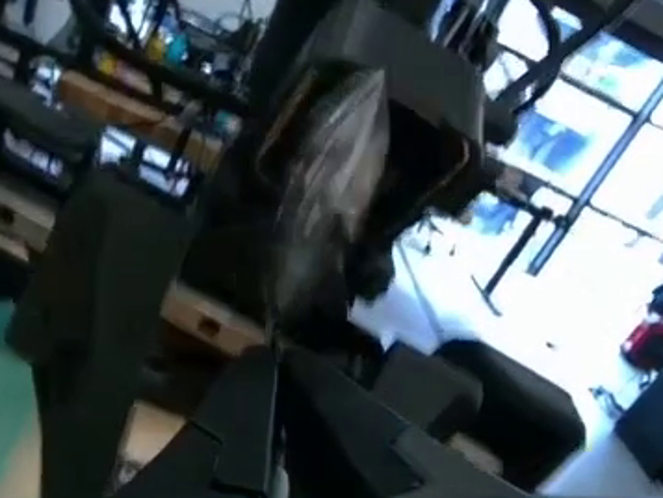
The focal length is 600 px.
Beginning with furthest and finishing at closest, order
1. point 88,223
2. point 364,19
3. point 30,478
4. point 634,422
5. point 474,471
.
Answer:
point 634,422, point 30,478, point 364,19, point 88,223, point 474,471

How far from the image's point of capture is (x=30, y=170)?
0.149 m

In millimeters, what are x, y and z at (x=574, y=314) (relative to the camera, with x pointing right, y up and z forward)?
(1756, -492, 4747)

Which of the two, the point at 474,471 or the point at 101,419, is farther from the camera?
the point at 101,419

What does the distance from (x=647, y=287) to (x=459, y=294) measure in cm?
131.3

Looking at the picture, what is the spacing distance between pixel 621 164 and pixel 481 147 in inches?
194.43

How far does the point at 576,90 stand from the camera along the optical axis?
15.138 feet

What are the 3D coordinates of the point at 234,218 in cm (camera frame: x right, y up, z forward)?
(-2.6, 0.8, 16.0)

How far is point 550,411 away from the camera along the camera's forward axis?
172mm

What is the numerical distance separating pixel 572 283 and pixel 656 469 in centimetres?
184.7

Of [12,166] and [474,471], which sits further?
[12,166]

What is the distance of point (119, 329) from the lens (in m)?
0.120

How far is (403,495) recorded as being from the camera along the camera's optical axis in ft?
0.199

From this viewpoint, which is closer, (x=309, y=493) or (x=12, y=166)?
(x=309, y=493)

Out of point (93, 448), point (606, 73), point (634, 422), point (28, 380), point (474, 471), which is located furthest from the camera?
point (606, 73)

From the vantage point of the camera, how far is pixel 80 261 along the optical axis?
5.06 inches

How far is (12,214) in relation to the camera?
145 millimetres

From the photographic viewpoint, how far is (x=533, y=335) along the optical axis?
4418mm

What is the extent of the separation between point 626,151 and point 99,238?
4991 mm

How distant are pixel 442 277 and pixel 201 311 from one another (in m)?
4.533

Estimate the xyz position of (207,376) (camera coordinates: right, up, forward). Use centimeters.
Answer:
(-3.5, -3.6, 16.6)

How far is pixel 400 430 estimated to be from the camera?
0.075 metres

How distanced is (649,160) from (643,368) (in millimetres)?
1453
